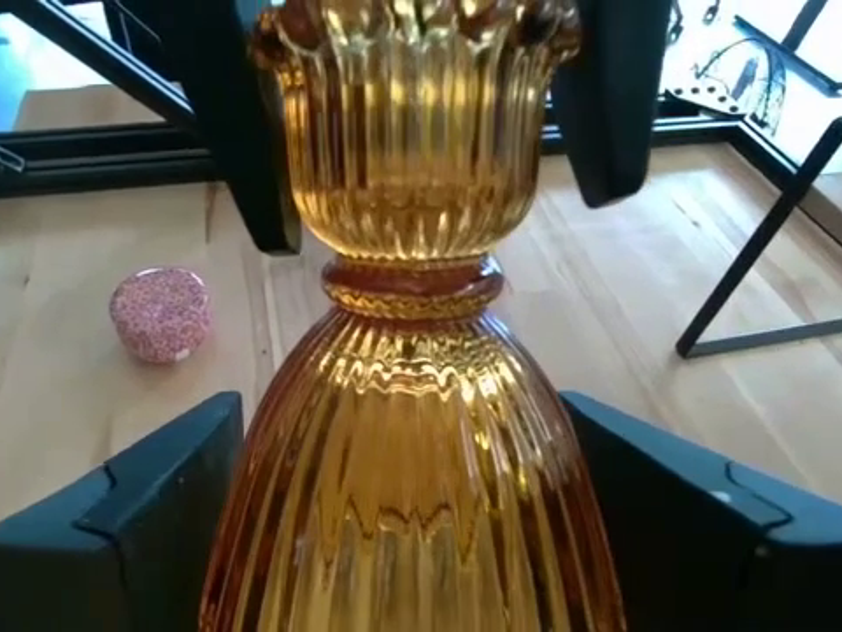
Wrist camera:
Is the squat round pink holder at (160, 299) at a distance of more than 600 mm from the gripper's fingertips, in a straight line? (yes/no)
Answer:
No
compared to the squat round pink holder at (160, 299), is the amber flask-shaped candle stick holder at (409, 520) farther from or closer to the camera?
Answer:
closer
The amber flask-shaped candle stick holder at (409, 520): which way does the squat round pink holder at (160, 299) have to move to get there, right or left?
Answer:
right
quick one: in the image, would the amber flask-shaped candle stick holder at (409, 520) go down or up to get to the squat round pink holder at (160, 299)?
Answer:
up
